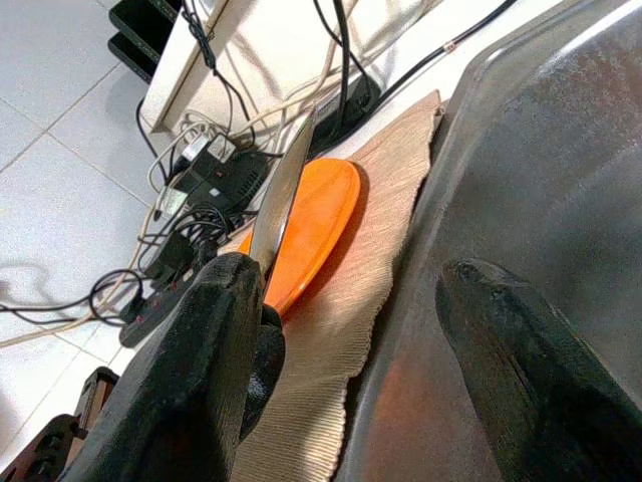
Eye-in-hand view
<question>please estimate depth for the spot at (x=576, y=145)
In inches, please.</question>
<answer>Approximately 11.0 inches.</answer>
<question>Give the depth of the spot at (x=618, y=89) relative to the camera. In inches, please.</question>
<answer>It's 10.2 inches away.</answer>
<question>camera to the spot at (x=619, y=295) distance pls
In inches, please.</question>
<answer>The depth is 11.5 inches.</answer>
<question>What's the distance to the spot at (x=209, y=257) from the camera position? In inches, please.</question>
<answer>Looks like 23.2 inches.</answer>
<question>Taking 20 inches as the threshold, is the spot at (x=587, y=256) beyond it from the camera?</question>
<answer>No</answer>
